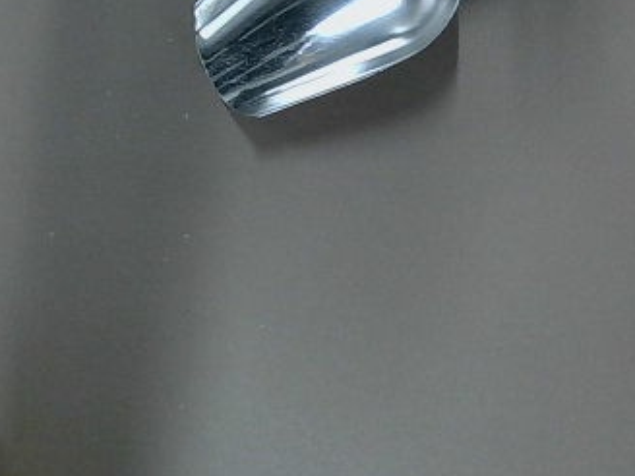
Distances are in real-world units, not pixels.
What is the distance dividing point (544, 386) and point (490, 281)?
59 mm

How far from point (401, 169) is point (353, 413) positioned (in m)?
0.127

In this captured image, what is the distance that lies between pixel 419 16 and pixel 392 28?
0.015 meters

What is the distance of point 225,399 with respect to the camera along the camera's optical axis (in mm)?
467

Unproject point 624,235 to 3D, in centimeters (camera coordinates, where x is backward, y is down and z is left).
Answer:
(-46.3, -0.2, -15.9)

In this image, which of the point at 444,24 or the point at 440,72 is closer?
the point at 444,24

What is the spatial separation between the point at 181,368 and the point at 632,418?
23.0cm

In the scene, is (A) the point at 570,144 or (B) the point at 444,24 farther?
(A) the point at 570,144

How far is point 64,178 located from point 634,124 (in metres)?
0.301

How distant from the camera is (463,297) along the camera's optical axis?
465mm

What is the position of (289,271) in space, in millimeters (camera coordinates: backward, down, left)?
(-468, 17, 14)

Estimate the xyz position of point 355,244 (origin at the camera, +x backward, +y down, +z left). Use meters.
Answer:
(-0.468, 0.003, -0.020)

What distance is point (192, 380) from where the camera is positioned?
468 mm

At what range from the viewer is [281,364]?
0.467 meters

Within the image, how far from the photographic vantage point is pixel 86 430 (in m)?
0.468

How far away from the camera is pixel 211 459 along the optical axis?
46.6 cm

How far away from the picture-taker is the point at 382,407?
1.522 ft

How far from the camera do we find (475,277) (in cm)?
46.5

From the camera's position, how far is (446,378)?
464 mm

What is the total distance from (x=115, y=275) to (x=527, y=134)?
22.8 centimetres
